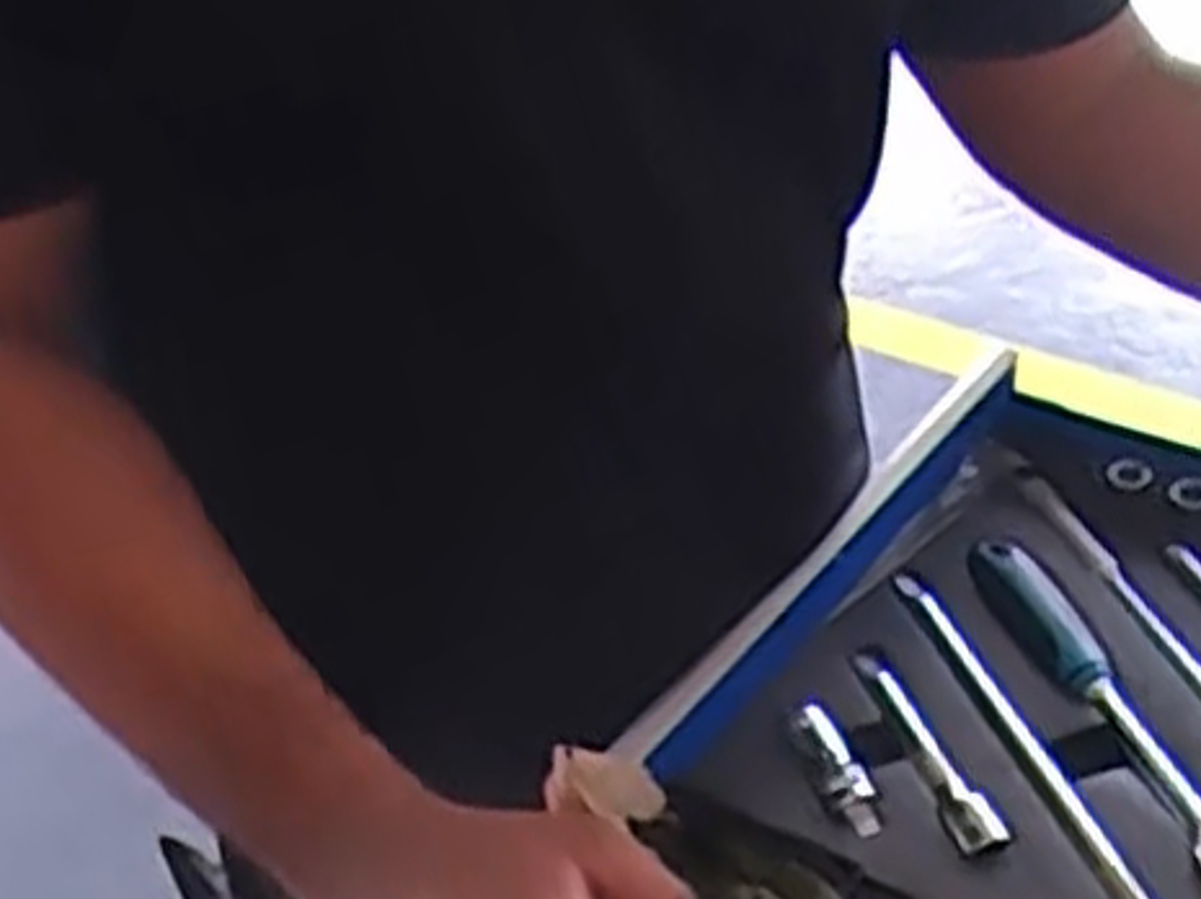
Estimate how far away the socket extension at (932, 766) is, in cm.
73.7
